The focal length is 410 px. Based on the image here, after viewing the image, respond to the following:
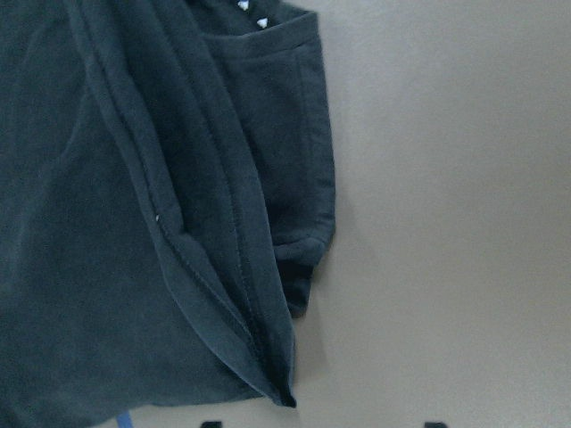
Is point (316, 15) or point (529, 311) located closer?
point (529, 311)

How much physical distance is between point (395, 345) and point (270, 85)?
0.174m

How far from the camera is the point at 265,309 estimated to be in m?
0.235

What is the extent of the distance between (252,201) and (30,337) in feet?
0.555

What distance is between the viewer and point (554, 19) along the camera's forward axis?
240 mm

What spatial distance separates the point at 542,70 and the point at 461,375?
18.2 cm

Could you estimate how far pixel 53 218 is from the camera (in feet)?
0.891

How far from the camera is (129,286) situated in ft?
0.847

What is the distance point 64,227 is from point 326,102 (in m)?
0.187

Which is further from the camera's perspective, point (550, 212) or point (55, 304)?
point (55, 304)

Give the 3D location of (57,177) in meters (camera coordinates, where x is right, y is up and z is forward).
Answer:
(-0.152, 0.023, 0.274)

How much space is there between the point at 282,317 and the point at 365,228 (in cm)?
7.2

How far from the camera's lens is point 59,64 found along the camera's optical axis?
28.2 centimetres

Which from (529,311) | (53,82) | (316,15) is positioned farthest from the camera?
(53,82)

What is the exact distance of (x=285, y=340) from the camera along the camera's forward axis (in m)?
0.233

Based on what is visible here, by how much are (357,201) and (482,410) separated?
13.7 centimetres

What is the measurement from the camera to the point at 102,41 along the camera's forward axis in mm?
277

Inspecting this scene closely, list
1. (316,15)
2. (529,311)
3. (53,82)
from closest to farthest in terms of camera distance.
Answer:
(529,311)
(316,15)
(53,82)

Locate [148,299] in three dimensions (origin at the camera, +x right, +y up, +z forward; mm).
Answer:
(-85, -53, 255)

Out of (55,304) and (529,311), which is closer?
(529,311)

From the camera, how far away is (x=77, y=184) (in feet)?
0.889

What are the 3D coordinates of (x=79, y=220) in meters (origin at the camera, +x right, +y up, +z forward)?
(-0.135, -0.005, 0.269)

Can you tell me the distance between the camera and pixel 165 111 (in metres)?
0.264
